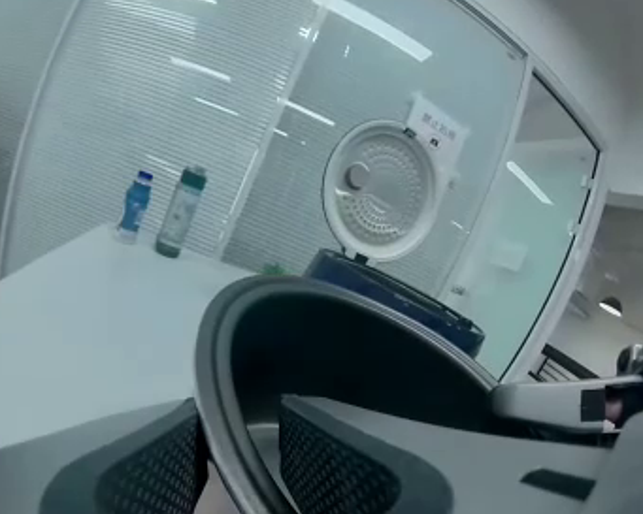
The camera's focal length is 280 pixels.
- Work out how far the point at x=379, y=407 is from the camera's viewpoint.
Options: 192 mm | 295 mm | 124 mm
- 192 mm
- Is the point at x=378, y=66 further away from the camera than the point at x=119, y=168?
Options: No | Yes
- Yes
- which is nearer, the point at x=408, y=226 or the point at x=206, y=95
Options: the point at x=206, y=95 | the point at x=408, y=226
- the point at x=408, y=226
